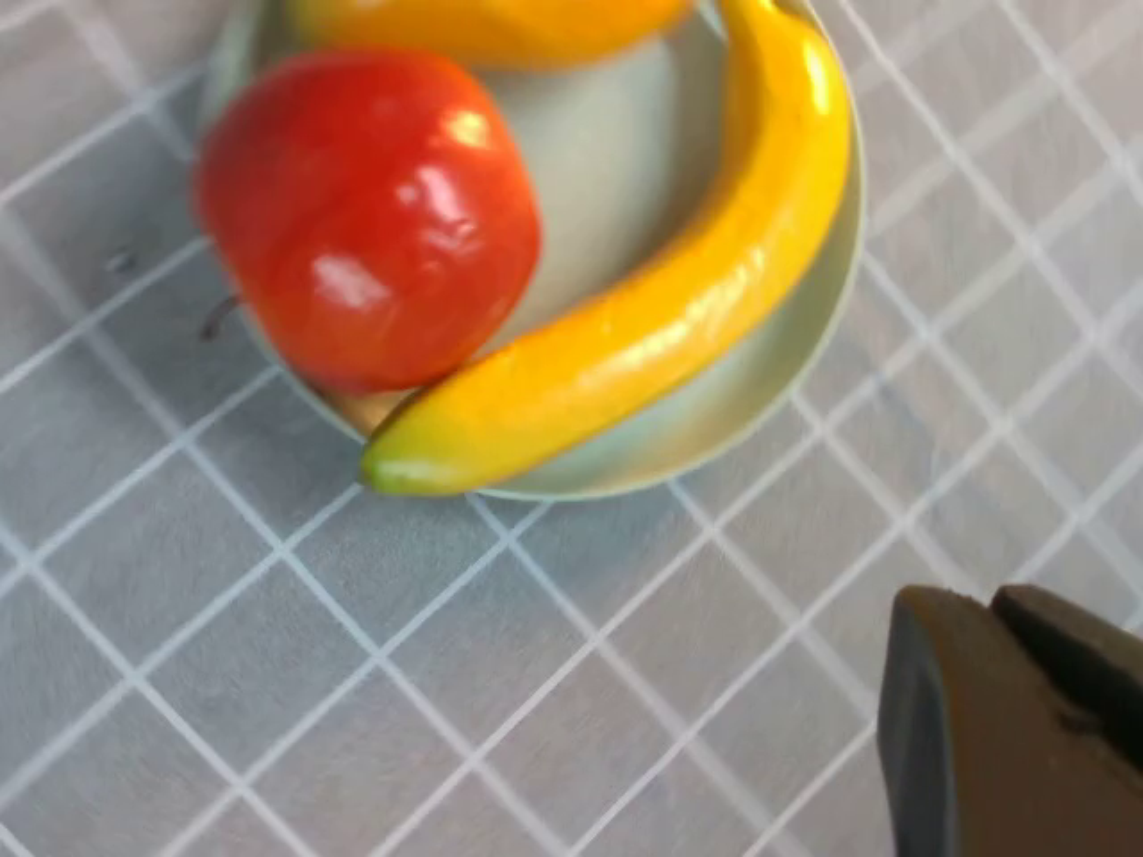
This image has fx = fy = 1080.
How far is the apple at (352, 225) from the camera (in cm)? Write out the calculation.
True size ≈ 6.9 cm
Edges: (237, 286), (513, 141)
Apparent size = √((513 − 237)² + (286 − 141)²) = 312 px
Distance from the camera = focal length × true size / apparent size = 1080 × 6.9 / 312 = 23.9 cm
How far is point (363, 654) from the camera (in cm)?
29.0
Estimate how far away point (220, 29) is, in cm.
29.6
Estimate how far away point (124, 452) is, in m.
0.283
